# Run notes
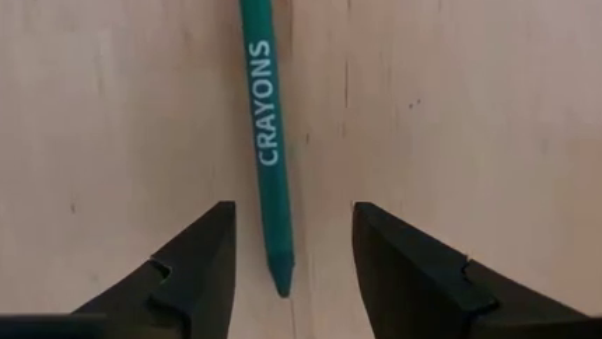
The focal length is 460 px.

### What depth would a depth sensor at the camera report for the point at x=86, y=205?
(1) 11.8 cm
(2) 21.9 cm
(1) 11.8 cm

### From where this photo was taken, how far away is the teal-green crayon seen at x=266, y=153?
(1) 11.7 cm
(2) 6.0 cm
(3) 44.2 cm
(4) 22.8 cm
(1) 11.7 cm

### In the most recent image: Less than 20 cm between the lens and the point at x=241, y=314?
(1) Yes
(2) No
(1) Yes

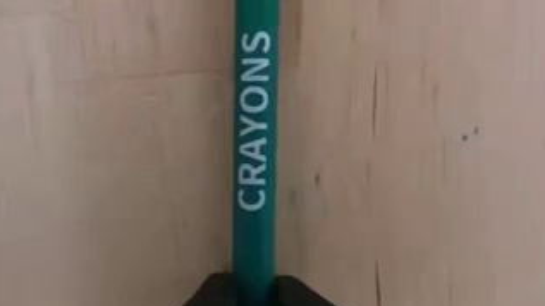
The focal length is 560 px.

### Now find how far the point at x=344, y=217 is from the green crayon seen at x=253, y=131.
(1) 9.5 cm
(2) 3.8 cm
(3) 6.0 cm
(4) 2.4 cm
(4) 2.4 cm

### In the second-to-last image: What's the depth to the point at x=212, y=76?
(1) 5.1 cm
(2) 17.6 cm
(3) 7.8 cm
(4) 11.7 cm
(4) 11.7 cm

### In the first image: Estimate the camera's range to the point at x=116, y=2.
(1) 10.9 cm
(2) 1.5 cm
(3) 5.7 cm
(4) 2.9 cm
(1) 10.9 cm

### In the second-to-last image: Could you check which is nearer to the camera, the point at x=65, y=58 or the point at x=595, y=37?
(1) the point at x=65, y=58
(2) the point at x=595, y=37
(1) the point at x=65, y=58

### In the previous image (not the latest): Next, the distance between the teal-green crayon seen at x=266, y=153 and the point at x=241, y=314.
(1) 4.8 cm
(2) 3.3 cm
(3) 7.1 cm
(1) 4.8 cm

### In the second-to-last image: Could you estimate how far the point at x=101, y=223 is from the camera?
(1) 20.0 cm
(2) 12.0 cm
(2) 12.0 cm

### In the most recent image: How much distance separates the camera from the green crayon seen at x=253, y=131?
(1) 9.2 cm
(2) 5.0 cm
(1) 9.2 cm

